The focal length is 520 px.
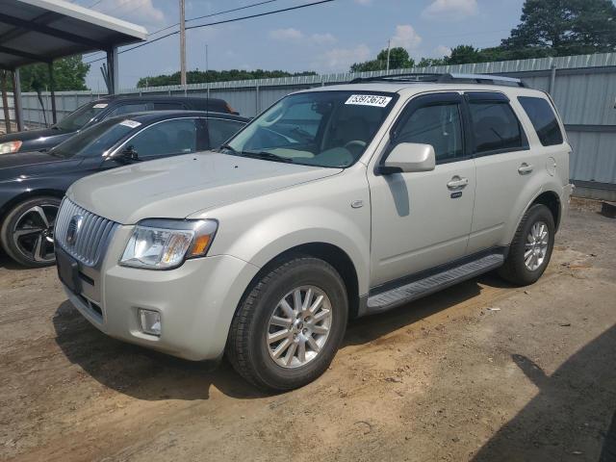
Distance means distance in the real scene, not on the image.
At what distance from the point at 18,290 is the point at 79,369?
201 centimetres

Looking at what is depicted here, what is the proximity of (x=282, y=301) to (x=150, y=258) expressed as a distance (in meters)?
0.80

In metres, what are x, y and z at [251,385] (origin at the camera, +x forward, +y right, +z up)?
(3.28, -0.35, -0.97)

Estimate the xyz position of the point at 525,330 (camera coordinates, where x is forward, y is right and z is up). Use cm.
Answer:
(433, 179, -82)

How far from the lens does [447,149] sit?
4.21 metres

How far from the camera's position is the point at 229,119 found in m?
7.10

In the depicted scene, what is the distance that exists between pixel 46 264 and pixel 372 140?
13.2ft

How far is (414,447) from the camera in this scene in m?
2.82

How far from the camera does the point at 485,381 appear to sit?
11.5 ft

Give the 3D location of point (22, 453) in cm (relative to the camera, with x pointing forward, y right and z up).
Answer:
(272, -148, -116)

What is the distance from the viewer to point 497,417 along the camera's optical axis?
10.2 feet

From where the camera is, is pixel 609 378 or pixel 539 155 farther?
pixel 539 155

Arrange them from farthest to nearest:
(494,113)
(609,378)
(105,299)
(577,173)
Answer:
(577,173) → (494,113) → (609,378) → (105,299)

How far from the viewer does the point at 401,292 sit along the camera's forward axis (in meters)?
3.91

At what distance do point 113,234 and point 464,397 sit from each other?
2.35 meters

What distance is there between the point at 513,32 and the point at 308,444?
60289 millimetres

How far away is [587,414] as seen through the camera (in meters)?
3.17

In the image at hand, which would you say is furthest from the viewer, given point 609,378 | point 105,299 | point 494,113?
point 494,113

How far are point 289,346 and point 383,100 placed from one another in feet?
6.39

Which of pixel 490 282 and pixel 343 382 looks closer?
pixel 343 382

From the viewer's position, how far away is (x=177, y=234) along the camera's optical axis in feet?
9.19

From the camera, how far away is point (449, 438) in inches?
114
